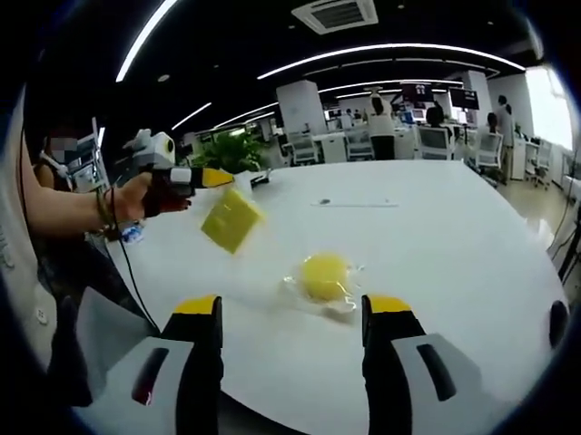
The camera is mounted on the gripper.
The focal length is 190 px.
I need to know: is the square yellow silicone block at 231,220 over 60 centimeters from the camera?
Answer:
no
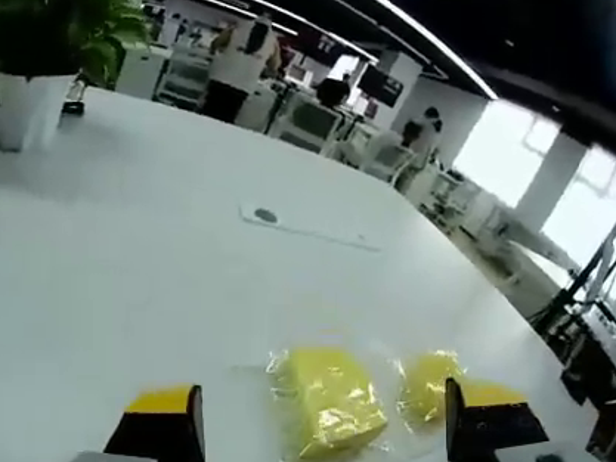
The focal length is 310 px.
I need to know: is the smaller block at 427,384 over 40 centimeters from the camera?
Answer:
no
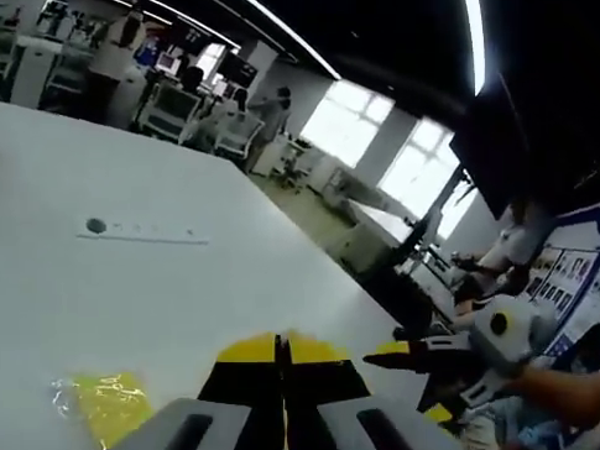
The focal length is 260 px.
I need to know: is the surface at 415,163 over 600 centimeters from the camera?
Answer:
no
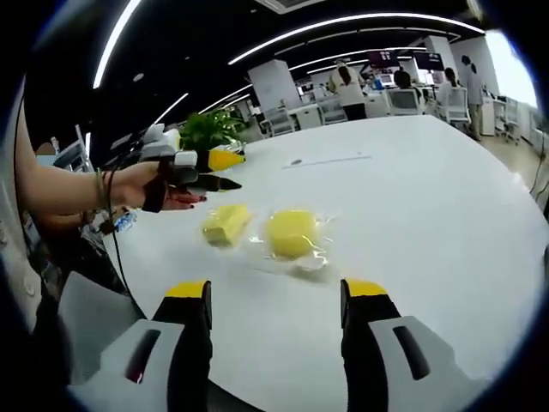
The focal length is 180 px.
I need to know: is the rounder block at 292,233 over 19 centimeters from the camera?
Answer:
yes
